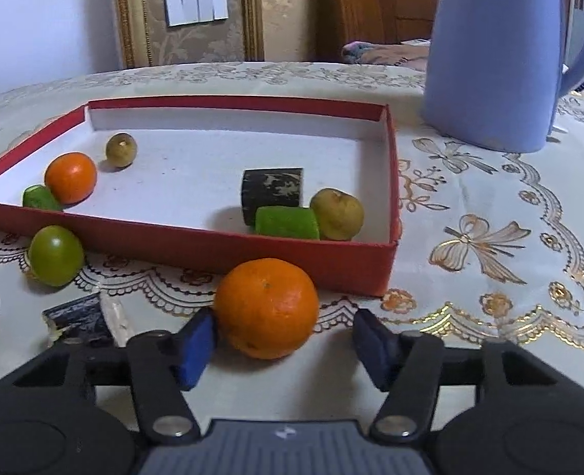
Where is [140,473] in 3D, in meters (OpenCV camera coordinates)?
(-0.022, 0.035, 0.045)

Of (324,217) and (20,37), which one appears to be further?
(20,37)

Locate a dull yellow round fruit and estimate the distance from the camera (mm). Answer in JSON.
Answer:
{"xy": [337, 214], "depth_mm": 202}

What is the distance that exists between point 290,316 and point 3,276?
0.20 meters

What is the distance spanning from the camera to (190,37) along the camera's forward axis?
0.91 meters

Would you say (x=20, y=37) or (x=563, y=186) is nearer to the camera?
(x=563, y=186)

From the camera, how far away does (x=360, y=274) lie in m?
0.18

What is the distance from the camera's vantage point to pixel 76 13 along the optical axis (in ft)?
2.51

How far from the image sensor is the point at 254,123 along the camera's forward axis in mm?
337

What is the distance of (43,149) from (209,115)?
0.17 metres

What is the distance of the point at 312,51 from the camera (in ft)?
3.86

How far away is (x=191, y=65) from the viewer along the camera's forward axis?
606 mm

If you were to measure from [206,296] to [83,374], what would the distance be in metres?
0.11

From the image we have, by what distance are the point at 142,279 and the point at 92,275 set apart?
0.03 m

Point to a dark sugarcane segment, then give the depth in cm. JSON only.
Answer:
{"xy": [272, 193], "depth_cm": 20.4}

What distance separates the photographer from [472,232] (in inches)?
8.80

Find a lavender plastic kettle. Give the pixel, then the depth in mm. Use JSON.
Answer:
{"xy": [495, 37], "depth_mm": 277}

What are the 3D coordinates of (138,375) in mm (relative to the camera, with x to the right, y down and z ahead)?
(-33, 30, 74)

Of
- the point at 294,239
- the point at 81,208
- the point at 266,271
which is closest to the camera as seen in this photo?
the point at 266,271

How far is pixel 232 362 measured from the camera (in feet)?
0.52
